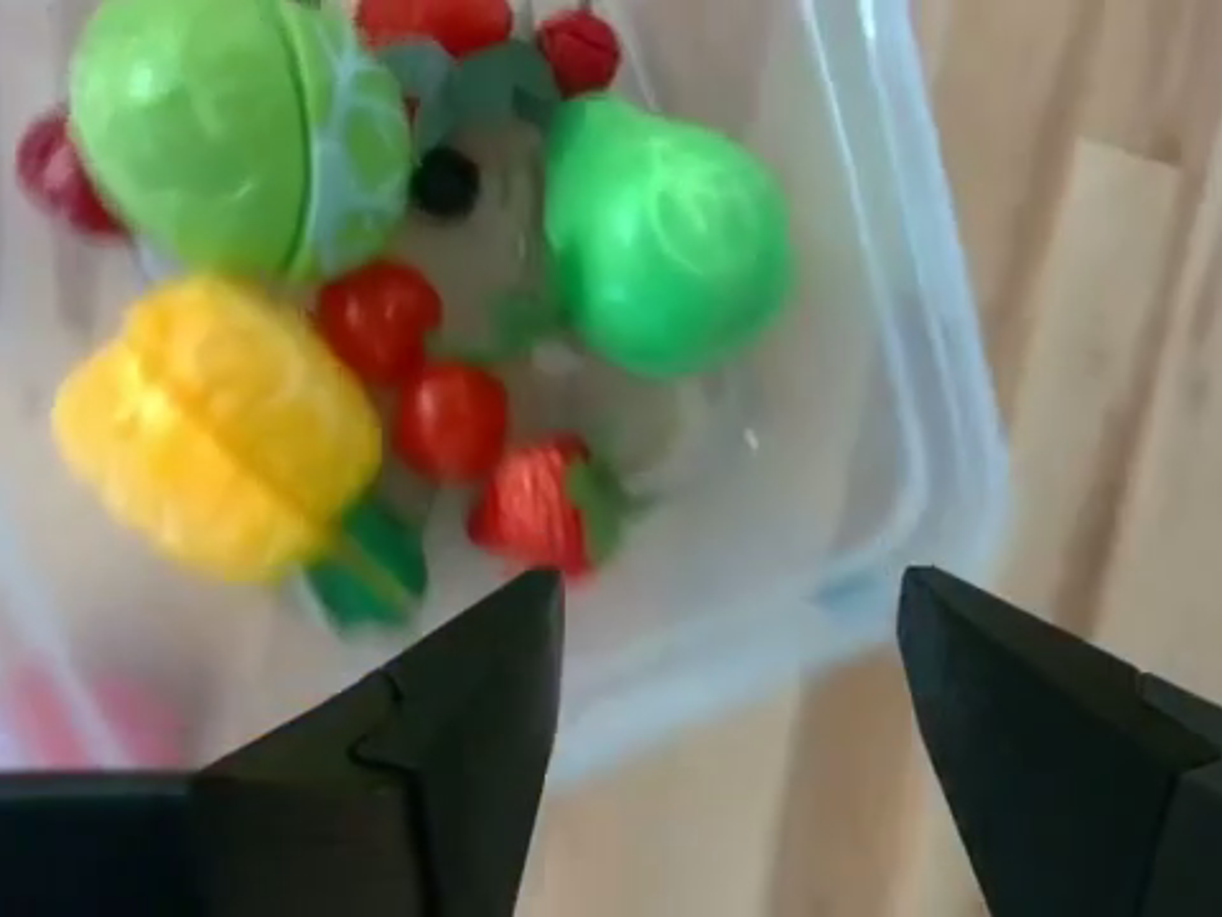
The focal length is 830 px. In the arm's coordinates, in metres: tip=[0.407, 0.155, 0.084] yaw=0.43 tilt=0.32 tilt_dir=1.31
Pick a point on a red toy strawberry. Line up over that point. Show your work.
Red toy strawberry: at (52, 177)
Where the gripper would land: (639, 506)
Gap right in the picture ≈ -0.111 m
Gap up in the picture ≈ 0.068 m
Picture right, in the arm's axes = (cos(yaw), sin(yaw)) = (cos(0.43), sin(0.43)) = (0.909, 0.417)
Picture up, in the arm's axes = (-sin(yaw), cos(yaw)) = (-0.417, 0.909)
Move = gap right × picture right + gap up × picture up = -0.111 × (0.909, 0.417) + 0.068 × (-0.417, 0.909) = (-0.129, 0.016) m
Target = tip + move = (0.407, 0.155) + (-0.129, 0.016) = (0.278, 0.171) m
Length of the move = √((-0.129)² + 0.016²) = 0.130 m
Lined up before moving (within 0.02 m)? 0.130 ≥ 0.02, so no
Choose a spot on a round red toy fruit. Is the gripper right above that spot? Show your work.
Round red toy fruit: at (454, 396)
Where the gripper would land: (639, 506)
Gap right in the picture ≈ -0.041 m
Gap up in the picture ≈ 0.028 m
Picture right, in the arm's axes = (cos(yaw), sin(yaw)) = (cos(0.43), sin(0.43)) = (0.909, 0.417)
Picture up, in the arm's axes = (-sin(yaw), cos(yaw)) = (-0.417, 0.909)
Move = gap right × picture right + gap up × picture up = -0.041 × (0.909, 0.417) + 0.028 × (-0.417, 0.909) = (-0.049, 0.008) m
Target = tip + move = (0.407, 0.155) + (-0.049, 0.008) = (0.358, 0.163) m
Length of the move = √((-0.049)² + 0.008²) = 0.050 m
Lined up (within 0.02 m)? 0.050 ≥ 0.02, so no
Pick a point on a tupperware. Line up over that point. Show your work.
Tupperware: at (815, 457)
Where the gripper would land: (639, 506)
Gap right in the picture ≈ 0.046 m
Gap up in the picture ≈ 0.011 m
Picture right, in the arm's axes = (cos(yaw), sin(yaw)) = (cos(0.43), sin(0.43)) = (0.909, 0.417)
Picture up, in the arm's axes = (-sin(yaw), cos(yaw)) = (-0.417, 0.909)
Move = gap right × picture right + gap up × picture up = 0.046 × (0.909, 0.417) + 0.011 × (-0.417, 0.909) = (0.037, 0.029) m
Target = tip + move = (0.407, 0.155) + (0.037, 0.029) = (0.444, 0.184) m
Length of the move = √(0.037² + 0.029²) = 0.047 m
Lined up before moving (within 0.02 m)? 0.047 ≥ 0.02, so no
